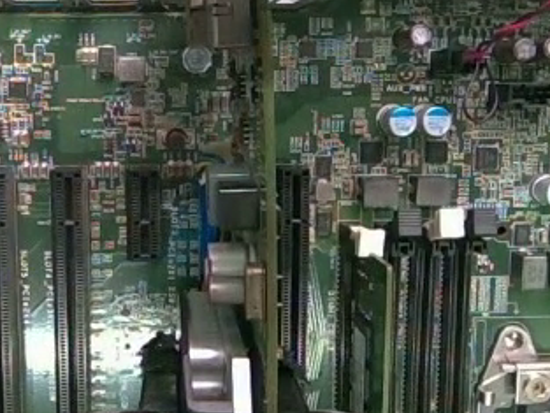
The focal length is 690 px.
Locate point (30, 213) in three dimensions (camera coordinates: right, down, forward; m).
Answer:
(-0.068, 0.002, 0.188)

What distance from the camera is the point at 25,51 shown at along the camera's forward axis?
0.590 feet

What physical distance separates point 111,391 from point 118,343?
0.014 m

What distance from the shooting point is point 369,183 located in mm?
199

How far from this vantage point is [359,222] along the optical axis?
20.4cm

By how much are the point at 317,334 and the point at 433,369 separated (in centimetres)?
3.6

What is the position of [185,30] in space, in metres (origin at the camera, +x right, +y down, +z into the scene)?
(-0.025, -0.048, 0.186)

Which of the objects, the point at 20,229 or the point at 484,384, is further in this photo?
the point at 484,384

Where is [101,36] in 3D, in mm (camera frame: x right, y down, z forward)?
(-48, -47, 183)

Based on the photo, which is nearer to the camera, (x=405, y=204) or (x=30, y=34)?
(x=30, y=34)

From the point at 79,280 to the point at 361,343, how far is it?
0.079m

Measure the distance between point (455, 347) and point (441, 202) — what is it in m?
0.043

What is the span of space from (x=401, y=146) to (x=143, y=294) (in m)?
0.085

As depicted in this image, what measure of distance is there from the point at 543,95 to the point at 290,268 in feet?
0.277

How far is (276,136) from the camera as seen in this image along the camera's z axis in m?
0.196

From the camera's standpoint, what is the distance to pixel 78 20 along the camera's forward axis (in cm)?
18.1

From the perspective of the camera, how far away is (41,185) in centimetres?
18.7

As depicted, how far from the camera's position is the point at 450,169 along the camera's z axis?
20.6 cm

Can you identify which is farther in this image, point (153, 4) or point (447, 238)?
point (447, 238)

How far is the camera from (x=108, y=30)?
18.3 centimetres

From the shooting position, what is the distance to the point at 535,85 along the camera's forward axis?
0.201 metres
